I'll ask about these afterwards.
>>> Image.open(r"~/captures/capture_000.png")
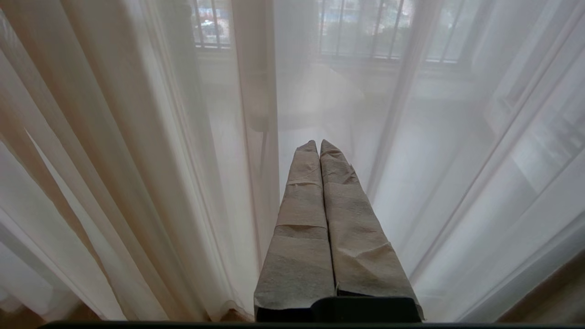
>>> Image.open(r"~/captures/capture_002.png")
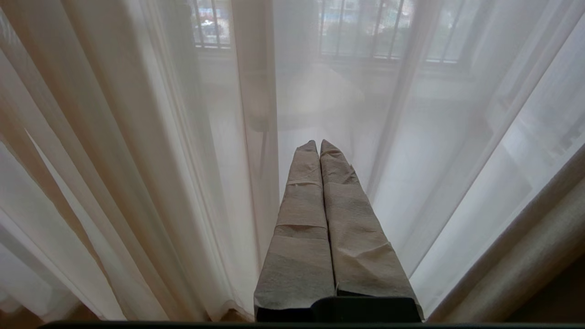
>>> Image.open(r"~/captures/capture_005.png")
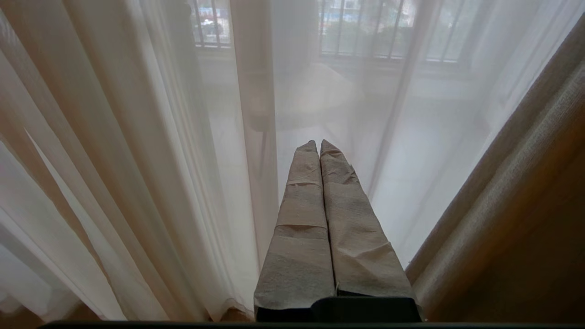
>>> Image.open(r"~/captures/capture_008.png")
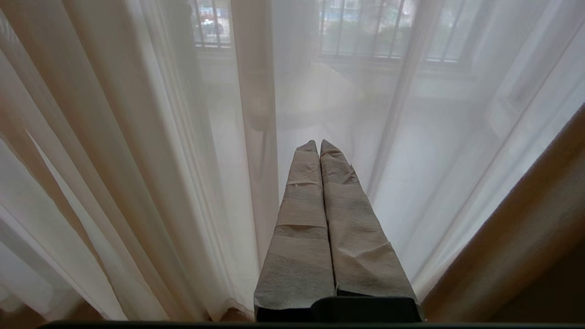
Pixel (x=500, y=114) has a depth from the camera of 0.39 meters.
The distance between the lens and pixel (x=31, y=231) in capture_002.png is 0.51 meters.
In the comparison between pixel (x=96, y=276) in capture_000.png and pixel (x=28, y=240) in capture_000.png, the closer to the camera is pixel (x=28, y=240) in capture_000.png.
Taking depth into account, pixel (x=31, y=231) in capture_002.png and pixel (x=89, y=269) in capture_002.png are 0.14 meters apart.
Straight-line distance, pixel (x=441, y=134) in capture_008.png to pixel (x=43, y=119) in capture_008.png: 0.55 meters.
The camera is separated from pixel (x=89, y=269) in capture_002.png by 0.60 meters.
